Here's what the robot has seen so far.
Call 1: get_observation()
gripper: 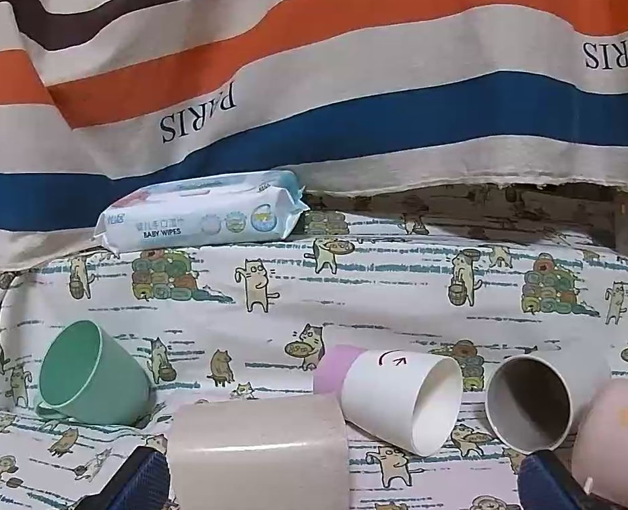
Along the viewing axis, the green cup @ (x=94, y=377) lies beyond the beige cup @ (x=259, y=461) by 4 inches.
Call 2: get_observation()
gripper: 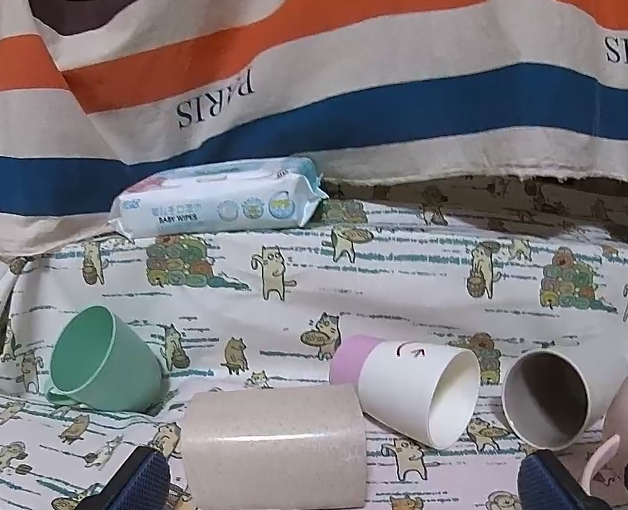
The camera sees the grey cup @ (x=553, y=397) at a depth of 12 inches.
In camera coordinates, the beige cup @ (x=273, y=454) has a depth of 8 inches.
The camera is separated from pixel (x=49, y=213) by 15 inches.
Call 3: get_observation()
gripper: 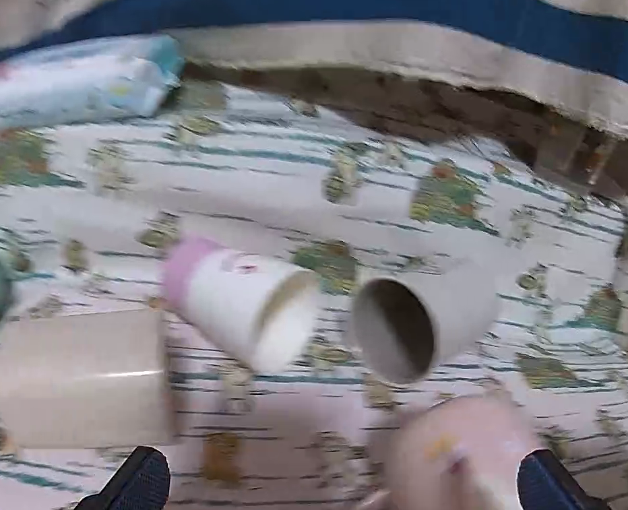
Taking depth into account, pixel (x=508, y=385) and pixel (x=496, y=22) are 12 inches apart.
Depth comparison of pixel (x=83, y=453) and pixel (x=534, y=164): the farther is pixel (x=534, y=164).
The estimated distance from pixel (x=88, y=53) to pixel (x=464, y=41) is 12 inches.
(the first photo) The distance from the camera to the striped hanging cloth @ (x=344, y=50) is 16 inches.
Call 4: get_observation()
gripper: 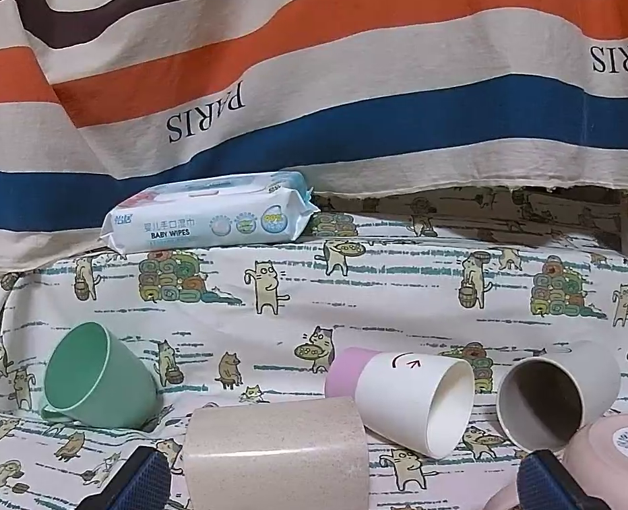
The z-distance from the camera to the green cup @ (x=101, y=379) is 12 inches.
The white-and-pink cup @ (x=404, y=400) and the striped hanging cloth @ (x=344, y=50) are 14 inches apart.
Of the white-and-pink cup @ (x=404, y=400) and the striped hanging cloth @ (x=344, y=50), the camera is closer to the white-and-pink cup.
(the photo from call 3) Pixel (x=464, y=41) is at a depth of 11 inches.
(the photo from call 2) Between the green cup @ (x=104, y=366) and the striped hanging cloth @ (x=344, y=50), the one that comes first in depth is the green cup.
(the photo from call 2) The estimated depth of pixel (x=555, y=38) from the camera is 12 inches.
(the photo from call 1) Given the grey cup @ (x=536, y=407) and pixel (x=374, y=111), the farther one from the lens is pixel (x=374, y=111).
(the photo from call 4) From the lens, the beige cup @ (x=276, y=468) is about 8 inches away.
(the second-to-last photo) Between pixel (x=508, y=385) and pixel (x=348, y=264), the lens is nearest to pixel (x=508, y=385).
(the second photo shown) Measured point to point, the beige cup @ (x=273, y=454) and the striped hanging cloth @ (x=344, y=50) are 15 inches apart.
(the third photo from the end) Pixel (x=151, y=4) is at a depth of 15 inches.
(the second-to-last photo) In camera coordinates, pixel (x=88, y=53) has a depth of 12 inches.
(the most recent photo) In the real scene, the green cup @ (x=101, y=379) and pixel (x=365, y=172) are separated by 13 inches, point to point.
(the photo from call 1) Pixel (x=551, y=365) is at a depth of 10 inches.
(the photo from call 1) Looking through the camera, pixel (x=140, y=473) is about 3 inches away.
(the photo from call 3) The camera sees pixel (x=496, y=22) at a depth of 11 inches.
